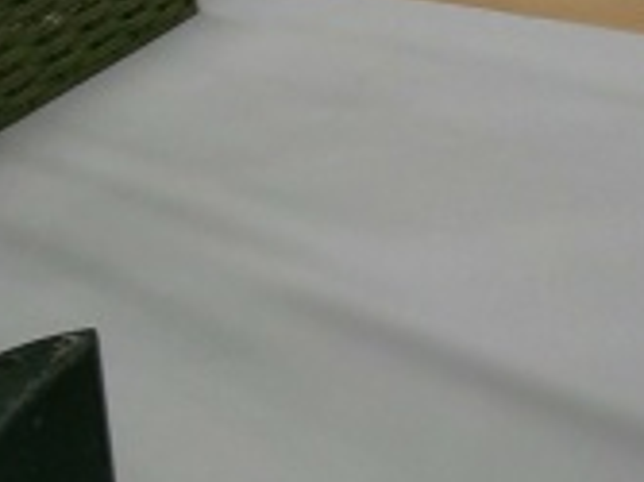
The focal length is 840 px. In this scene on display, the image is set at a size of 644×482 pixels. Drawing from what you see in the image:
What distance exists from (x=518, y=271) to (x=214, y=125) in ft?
0.665

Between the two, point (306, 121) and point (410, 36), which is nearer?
point (306, 121)

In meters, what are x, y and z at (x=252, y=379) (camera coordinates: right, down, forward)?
(-0.024, 0.049, 0.297)

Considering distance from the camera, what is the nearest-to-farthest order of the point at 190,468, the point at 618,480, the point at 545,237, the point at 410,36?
the point at 618,480 < the point at 190,468 < the point at 545,237 < the point at 410,36

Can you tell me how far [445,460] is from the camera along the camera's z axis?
25.2 centimetres

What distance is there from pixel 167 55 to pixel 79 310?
230mm

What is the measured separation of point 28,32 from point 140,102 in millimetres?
72

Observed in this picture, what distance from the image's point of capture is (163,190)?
1.347 feet

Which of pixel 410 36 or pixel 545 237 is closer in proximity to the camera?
pixel 545 237

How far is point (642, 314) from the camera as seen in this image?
28.2 cm

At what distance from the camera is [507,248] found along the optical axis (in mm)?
324

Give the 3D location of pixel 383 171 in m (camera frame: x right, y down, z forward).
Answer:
(0.029, -0.031, 0.383)

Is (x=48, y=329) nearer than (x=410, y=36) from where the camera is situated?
Yes

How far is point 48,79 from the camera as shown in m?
0.510

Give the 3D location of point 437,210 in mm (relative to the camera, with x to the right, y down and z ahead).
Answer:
(49, -13, 353)

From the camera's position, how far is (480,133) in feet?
1.284

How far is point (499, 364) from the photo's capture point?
27.8 centimetres

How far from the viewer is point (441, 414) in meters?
0.266

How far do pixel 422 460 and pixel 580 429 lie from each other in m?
0.050

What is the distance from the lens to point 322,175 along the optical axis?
39.2 cm

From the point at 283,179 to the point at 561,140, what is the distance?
0.420ft

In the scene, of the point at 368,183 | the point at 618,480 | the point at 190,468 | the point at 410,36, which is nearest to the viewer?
the point at 618,480

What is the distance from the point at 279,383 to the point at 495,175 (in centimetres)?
13.9
